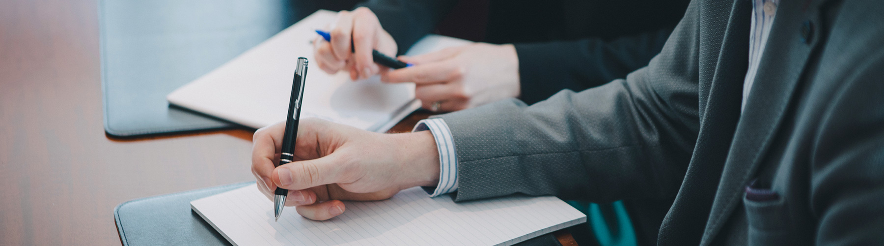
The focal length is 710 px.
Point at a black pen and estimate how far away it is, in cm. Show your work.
Pixel: (291, 130)
Opposite edges: (277, 220), (303, 57)
Apparent size = √((303 − 277)² + (220 − 57)²) = 165 px
Actual size ≈ 12.5 cm
Depth = focal length × actual size ÷ apparent size = 710 × 12.5 ÷ 165 = 53.8 cm
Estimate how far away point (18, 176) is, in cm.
61.2
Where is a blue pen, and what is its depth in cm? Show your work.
Pixel: (374, 55)
Opposite edges: (317, 32), (410, 65)
Apparent size = √((410 − 317)² + (65 − 32)²) = 99 px
Actual size ≈ 10.8 cm
Depth = focal length × actual size ÷ apparent size = 710 × 10.8 ÷ 99 = 77.5 cm
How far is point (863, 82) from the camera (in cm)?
39.5
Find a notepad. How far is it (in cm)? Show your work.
Pixel: (322, 90)
Opposite edges: (166, 98), (468, 43)
Apparent size = √((468 − 166)² + (98 − 43)²) = 307 px
Actual size ≈ 32.5 cm
Depth = focal length × actual size ÷ apparent size = 710 × 32.5 ÷ 307 = 75.2 cm
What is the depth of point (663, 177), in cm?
63.1
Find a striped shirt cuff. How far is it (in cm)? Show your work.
Pixel: (444, 155)
Opposite edges: (435, 118), (448, 192)
Apparent size = √((448 − 435)² + (192 − 118)²) = 75 px
Actual size ≈ 6.3 cm
Depth = focal length × actual size ÷ apparent size = 710 × 6.3 ÷ 75 = 59.6 cm
